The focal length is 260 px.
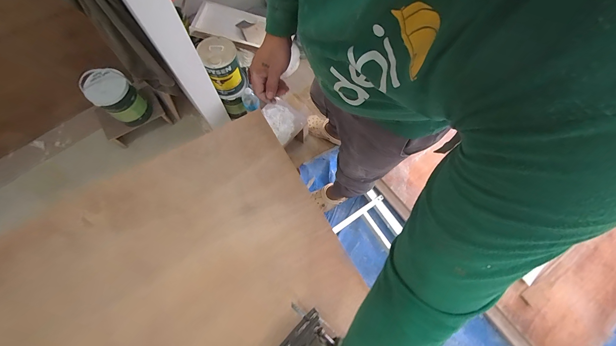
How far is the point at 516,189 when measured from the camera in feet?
0.49

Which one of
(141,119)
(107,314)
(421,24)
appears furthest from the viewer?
(141,119)

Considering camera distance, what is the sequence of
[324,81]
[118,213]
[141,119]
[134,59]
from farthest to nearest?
[141,119] → [134,59] → [118,213] → [324,81]

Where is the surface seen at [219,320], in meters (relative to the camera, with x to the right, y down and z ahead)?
(-0.187, 0.312, 0.562)

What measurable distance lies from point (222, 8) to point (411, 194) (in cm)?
135.9

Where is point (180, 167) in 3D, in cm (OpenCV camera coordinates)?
(-32.0, -1.5, 66.2)

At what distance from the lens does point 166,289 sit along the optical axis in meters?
0.58

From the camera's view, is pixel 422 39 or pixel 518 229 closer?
pixel 518 229

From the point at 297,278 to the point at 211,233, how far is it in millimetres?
223

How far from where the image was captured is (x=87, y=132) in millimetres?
1528

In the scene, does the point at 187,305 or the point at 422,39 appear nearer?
the point at 422,39

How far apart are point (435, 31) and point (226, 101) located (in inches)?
49.71

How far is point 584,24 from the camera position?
109 mm

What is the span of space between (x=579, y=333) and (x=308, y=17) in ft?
5.63

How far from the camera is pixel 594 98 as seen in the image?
11.1 centimetres

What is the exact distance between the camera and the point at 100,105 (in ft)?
3.77

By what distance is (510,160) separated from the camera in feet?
0.47

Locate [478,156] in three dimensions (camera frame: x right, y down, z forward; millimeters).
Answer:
(104, -10, 161)

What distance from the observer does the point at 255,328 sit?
1.832 feet

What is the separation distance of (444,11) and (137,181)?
0.71 meters

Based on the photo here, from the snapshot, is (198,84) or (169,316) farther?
(198,84)

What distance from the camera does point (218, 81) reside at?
1173 millimetres

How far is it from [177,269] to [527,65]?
2.209 feet
